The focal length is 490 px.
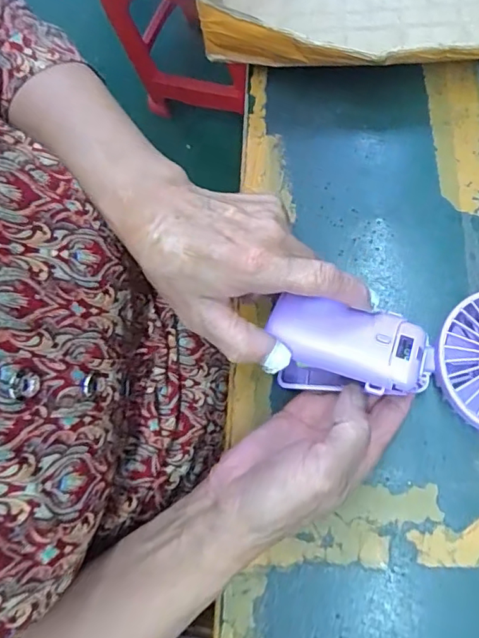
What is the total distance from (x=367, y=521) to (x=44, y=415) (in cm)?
19.3

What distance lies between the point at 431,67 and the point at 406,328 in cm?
24.3

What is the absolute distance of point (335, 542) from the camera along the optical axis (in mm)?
327

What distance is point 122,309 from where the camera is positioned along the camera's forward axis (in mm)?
317

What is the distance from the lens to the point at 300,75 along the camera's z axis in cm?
39.5

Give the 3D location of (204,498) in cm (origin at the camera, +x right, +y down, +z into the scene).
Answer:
(-1.1, 9.0, 30.2)

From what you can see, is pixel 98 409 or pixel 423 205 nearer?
pixel 98 409

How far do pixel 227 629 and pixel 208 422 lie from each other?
0.399ft

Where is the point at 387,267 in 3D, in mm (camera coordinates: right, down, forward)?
(111, -41, 346)

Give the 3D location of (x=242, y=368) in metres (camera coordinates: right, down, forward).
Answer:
(0.009, 0.028, 0.362)

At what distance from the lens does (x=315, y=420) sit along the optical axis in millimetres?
314

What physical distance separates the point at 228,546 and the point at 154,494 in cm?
11.2

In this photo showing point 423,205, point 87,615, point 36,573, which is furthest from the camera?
point 423,205

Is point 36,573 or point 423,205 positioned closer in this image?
point 36,573

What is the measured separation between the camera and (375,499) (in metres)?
0.323

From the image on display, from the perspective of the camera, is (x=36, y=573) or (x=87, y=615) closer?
(x=36, y=573)

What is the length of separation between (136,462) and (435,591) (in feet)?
0.657

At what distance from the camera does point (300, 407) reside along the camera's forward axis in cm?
32.1

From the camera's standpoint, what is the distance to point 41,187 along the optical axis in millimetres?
272

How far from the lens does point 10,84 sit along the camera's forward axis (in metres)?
0.329

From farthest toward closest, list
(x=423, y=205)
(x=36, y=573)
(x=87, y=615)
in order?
(x=423, y=205) > (x=87, y=615) > (x=36, y=573)

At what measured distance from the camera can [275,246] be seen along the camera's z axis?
10.41 inches
